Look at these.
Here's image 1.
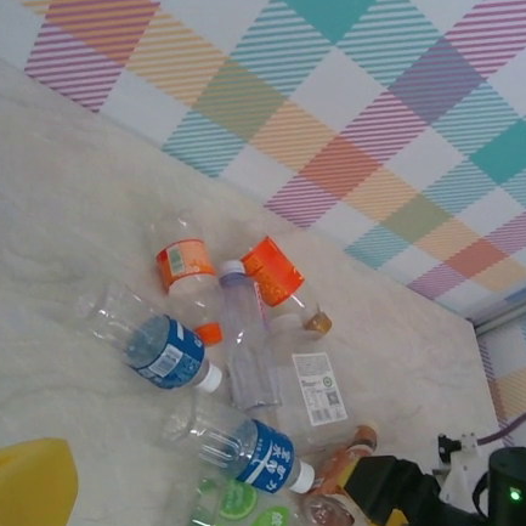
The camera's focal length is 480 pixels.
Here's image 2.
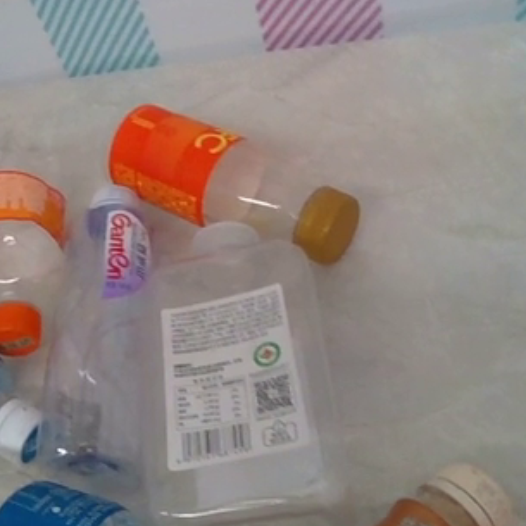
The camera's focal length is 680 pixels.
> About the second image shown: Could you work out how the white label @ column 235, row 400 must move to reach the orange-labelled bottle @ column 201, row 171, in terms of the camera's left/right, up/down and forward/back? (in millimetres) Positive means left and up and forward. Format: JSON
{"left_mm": 11, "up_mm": 115, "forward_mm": 86}
